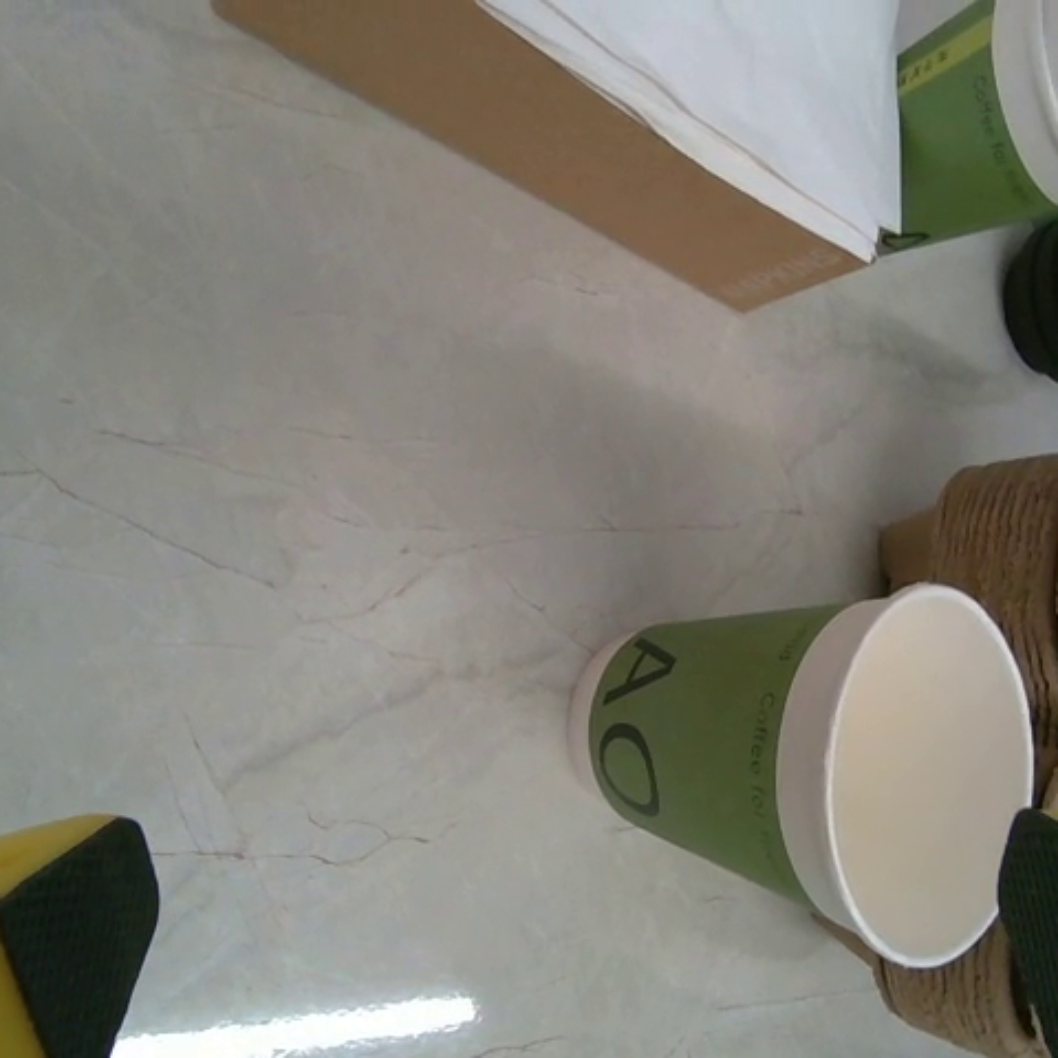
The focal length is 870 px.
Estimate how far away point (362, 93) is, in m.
0.244
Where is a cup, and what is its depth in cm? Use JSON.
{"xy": [829, 750], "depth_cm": 17.9}
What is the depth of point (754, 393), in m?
0.337
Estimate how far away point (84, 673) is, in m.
0.196
